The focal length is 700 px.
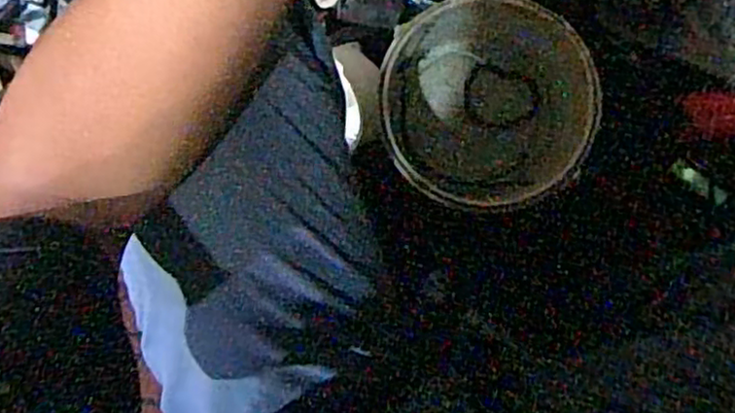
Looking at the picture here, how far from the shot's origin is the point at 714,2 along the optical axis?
678 millimetres

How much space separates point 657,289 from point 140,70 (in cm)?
61.7

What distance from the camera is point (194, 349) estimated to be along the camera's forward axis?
1.465 ft

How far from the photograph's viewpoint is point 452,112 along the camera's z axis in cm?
76.2

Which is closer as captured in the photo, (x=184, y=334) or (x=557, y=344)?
(x=184, y=334)

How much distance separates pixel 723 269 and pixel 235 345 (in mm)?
511

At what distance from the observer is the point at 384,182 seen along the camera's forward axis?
72.2cm

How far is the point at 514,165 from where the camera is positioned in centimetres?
75.2

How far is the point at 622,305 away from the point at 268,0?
593 mm

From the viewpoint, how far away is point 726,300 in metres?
0.710

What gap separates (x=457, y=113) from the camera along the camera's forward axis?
0.761 m

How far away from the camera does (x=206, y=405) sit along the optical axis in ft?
1.554

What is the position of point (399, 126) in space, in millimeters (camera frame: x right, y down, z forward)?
(34, -86, 755)

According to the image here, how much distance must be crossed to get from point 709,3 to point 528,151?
22.4 cm

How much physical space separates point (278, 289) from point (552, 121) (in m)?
0.404

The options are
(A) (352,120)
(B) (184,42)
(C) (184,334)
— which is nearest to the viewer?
(B) (184,42)

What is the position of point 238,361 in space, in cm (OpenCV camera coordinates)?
(-8.3, 10.0, 45.7)

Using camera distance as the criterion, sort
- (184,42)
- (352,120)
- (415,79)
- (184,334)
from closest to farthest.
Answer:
(184,42) < (184,334) < (352,120) < (415,79)

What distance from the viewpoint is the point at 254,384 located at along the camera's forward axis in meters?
0.466

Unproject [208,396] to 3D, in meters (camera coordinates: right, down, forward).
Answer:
(-0.105, 0.126, 0.470)

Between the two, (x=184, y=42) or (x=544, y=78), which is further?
(x=544, y=78)

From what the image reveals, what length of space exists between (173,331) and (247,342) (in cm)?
4.7

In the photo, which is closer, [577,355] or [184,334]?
[184,334]
